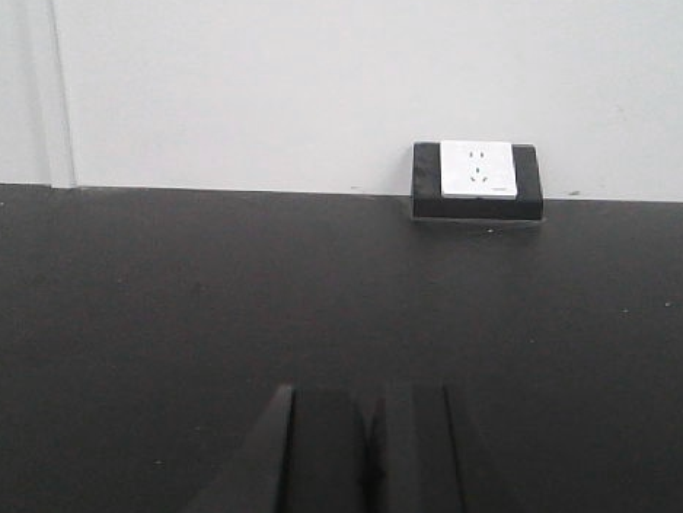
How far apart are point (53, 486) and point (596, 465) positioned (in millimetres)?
292

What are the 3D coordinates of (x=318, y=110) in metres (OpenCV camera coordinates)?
(-0.027, -0.173, 0.851)

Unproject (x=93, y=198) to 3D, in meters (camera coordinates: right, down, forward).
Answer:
(-0.286, -0.067, 0.848)

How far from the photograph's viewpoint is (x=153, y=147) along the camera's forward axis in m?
0.88

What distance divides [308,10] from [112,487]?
23.11 inches

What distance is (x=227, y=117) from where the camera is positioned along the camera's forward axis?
33.90 inches

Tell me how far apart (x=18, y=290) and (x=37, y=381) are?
156 mm

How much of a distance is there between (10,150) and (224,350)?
526 millimetres

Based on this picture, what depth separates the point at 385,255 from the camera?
2.277 feet

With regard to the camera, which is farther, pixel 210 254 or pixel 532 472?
pixel 210 254

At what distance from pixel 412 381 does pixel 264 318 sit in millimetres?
142

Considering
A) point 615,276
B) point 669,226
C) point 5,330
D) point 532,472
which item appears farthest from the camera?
point 669,226

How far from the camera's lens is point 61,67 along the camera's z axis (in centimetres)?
84.8

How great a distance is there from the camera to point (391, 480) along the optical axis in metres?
0.09

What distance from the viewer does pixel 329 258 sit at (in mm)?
684

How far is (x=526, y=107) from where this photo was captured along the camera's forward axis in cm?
83.6

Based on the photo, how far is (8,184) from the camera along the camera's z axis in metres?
0.90

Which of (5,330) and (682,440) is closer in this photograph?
(682,440)

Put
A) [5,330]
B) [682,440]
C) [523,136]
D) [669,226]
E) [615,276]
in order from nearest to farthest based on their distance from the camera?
[682,440] < [5,330] < [615,276] < [669,226] < [523,136]

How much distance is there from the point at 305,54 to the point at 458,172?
22.1cm

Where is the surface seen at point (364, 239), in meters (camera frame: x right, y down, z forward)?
(0.024, -0.017, 0.732)

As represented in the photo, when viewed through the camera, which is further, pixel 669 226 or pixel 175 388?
pixel 669 226

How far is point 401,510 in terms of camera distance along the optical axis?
0.281 feet
